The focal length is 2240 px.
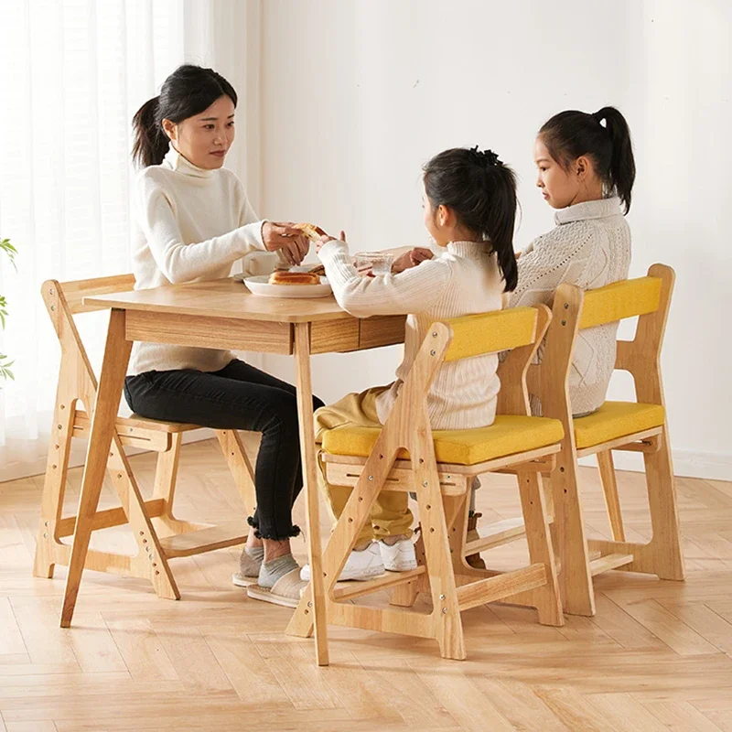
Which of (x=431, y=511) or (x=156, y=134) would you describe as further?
(x=156, y=134)

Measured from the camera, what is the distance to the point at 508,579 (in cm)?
465

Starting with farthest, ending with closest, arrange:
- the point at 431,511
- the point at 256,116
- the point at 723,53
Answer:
the point at 256,116
the point at 723,53
the point at 431,511

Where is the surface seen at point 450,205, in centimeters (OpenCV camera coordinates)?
(17, -32, 449)

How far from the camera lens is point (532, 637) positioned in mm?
4702

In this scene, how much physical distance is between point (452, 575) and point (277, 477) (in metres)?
0.78

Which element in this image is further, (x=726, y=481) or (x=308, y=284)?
(x=726, y=481)

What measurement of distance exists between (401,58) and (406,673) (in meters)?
3.72

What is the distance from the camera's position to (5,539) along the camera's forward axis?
599cm

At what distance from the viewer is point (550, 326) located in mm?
4813

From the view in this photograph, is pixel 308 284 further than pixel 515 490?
No

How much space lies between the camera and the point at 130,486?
518 cm

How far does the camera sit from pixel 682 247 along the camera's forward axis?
707 cm

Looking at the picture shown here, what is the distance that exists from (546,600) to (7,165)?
9.24ft

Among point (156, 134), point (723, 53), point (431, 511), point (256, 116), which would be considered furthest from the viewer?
point (256, 116)

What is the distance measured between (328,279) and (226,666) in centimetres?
86

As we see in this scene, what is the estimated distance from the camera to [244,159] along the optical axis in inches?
321

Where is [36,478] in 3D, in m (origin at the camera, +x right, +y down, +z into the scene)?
(-1.05, 0.36, 7.14)

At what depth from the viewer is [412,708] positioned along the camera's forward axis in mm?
4072

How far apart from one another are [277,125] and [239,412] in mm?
3278

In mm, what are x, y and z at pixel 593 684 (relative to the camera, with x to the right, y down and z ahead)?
(432, 607, 4254)

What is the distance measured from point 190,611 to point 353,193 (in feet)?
10.4

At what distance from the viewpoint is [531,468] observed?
469 cm
